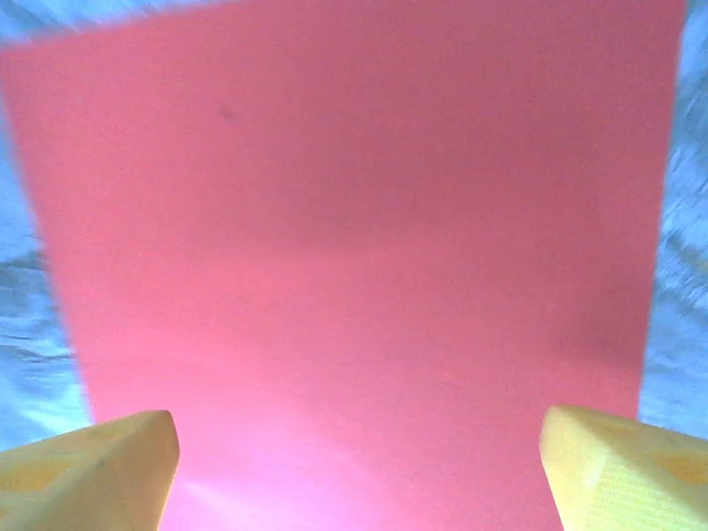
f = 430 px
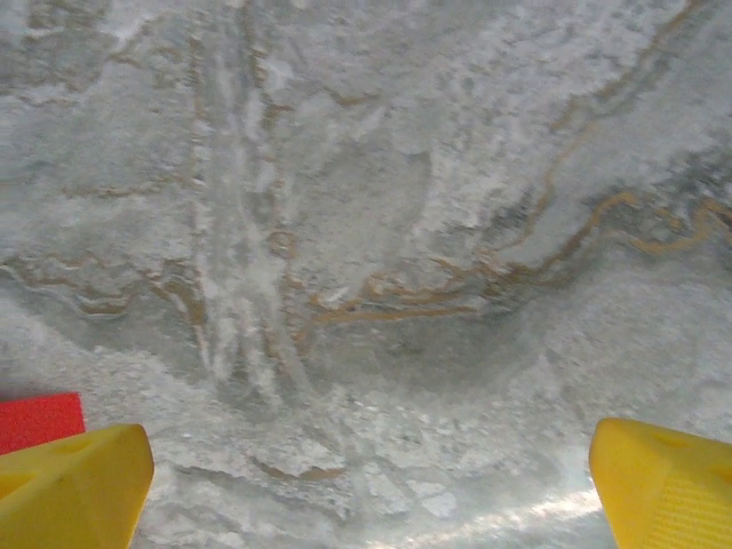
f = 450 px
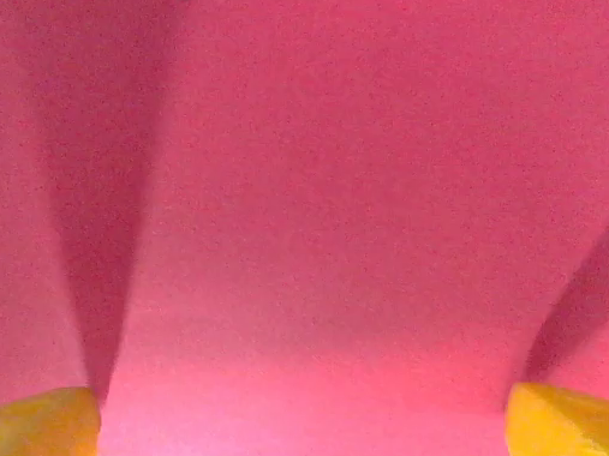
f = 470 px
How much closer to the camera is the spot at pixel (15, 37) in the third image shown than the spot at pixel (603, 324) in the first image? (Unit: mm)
40 mm.
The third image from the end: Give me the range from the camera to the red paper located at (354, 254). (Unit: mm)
122 mm.
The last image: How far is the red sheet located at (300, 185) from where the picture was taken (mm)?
76 mm.
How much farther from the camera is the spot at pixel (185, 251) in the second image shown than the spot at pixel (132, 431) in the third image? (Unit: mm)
79 mm.
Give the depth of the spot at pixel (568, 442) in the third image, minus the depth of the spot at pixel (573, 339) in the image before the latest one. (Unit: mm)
-57 mm.
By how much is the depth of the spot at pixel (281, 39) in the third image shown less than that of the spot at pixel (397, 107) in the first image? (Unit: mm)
40 mm.
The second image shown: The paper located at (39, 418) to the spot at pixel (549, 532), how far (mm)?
223 mm.
